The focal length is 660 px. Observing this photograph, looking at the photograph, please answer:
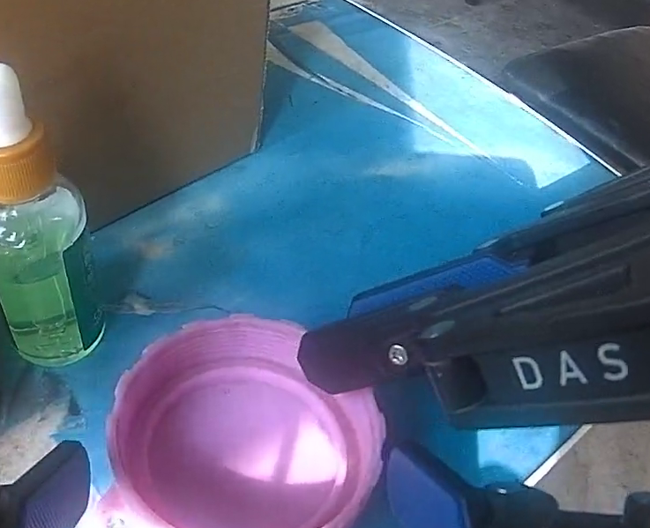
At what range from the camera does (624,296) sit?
0.095 metres

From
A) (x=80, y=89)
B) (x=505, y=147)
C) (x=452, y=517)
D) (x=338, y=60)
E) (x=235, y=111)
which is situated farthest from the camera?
(x=338, y=60)

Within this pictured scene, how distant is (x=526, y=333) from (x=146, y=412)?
0.095 m

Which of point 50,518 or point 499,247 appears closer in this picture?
point 50,518

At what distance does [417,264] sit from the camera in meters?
0.256

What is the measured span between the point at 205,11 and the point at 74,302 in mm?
111

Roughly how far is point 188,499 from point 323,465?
3.4 cm

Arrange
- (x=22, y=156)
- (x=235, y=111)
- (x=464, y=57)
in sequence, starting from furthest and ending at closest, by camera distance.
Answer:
(x=464, y=57) → (x=235, y=111) → (x=22, y=156)

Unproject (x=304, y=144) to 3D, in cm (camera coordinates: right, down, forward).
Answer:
(-0.9, -5.5, 30.1)

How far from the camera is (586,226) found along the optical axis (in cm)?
16.5

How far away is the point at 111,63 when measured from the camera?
20.2 centimetres

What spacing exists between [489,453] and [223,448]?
3.60 inches

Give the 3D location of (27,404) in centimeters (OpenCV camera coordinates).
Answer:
(-9.3, 4.4, 18.9)

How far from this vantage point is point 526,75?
0.515m

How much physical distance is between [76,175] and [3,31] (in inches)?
2.65

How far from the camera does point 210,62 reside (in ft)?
0.775

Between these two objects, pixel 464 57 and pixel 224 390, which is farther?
pixel 464 57

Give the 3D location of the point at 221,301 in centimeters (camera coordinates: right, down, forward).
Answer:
(-3.6, 1.3, 23.1)

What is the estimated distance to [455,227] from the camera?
27.4 centimetres

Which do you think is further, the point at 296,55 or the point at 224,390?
the point at 296,55

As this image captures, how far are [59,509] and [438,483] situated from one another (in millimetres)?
72

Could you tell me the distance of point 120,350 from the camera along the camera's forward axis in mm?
210

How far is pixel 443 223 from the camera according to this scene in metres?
0.275
